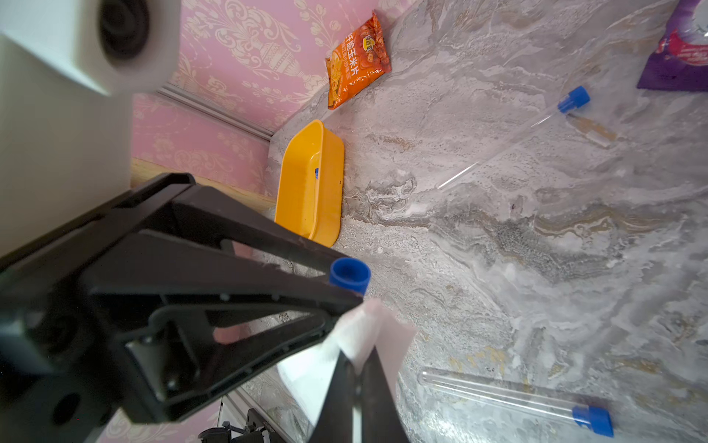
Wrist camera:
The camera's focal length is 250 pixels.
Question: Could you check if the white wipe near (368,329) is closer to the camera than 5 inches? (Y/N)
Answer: Y.

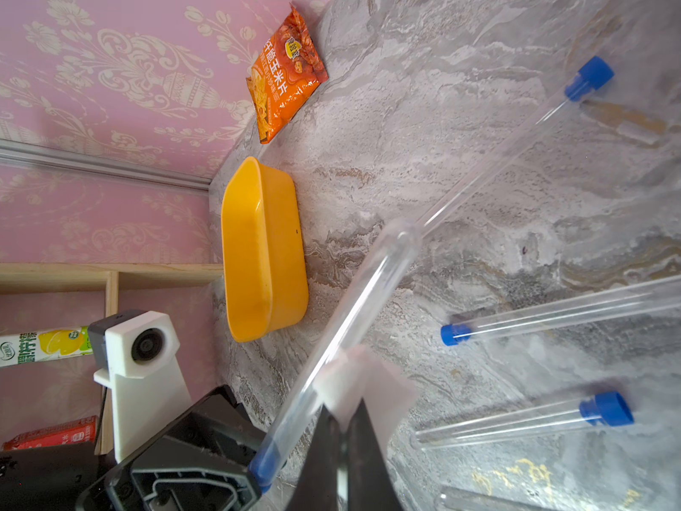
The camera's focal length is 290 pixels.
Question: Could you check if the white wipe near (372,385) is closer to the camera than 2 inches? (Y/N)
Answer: N.

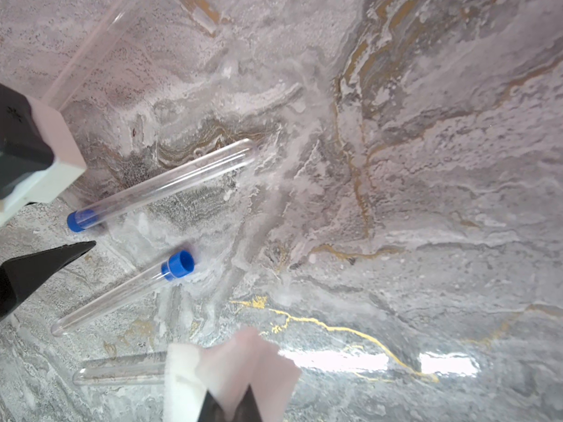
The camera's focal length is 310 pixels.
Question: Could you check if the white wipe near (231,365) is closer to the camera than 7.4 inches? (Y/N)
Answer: Y.

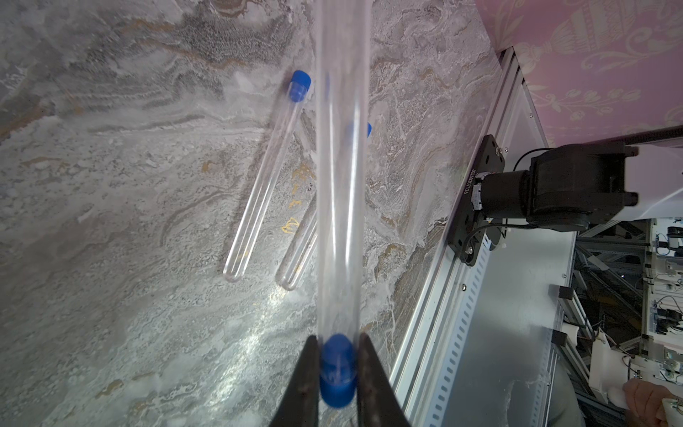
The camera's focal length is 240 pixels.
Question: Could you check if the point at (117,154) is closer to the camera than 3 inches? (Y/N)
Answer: N.

